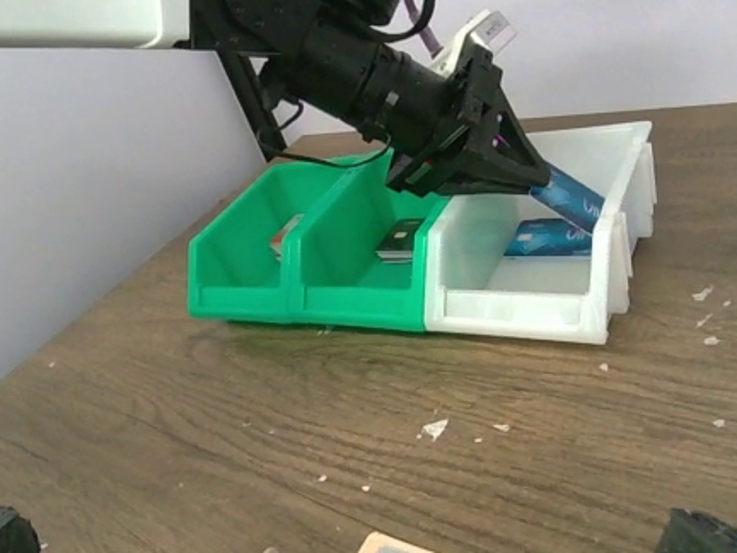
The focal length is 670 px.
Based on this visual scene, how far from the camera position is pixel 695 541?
0.085 m

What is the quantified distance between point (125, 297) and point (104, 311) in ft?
0.089

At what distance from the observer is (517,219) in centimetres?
56.6

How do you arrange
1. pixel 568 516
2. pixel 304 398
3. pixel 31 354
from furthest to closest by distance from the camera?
pixel 31 354 → pixel 304 398 → pixel 568 516

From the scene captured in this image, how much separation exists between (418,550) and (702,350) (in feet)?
0.679

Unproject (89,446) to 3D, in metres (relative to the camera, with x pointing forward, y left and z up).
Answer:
(0.529, 0.230, -0.140)

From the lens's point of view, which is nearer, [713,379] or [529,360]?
[713,379]

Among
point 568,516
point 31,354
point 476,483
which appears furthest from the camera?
point 31,354

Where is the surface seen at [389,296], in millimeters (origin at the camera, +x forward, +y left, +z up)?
(477, -15, -15)

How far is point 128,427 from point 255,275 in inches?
7.42

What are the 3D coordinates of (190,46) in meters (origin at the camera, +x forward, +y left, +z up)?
(0.366, 0.098, 0.125)

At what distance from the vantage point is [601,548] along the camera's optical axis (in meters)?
0.319

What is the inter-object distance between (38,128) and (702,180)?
2.254 ft

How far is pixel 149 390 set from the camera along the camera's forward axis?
0.568 meters

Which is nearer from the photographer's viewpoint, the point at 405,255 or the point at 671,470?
the point at 671,470

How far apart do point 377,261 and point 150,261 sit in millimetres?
333

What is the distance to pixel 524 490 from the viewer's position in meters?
0.361

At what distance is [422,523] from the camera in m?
0.365

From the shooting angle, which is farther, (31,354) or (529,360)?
(31,354)

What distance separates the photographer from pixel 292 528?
39.1cm

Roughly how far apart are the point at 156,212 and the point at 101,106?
0.490 feet

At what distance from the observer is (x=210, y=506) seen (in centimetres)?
42.9

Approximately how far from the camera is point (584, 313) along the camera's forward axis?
404 millimetres
